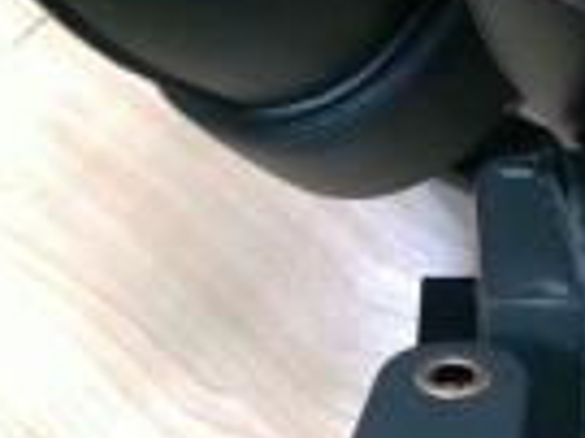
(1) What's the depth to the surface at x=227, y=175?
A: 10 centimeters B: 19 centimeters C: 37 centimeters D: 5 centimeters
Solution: C: 37 centimeters
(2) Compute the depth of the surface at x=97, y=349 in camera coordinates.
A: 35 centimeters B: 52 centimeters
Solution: A: 35 centimeters
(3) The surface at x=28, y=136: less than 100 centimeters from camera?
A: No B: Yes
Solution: B: Yes
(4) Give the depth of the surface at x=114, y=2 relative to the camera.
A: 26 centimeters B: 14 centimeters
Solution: B: 14 centimeters
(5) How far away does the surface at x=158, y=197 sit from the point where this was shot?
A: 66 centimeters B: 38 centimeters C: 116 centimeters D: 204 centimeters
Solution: B: 38 centimeters
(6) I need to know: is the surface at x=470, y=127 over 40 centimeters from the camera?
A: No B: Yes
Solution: A: No
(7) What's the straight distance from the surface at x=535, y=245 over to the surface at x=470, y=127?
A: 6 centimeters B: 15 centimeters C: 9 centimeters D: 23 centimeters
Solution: C: 9 centimeters
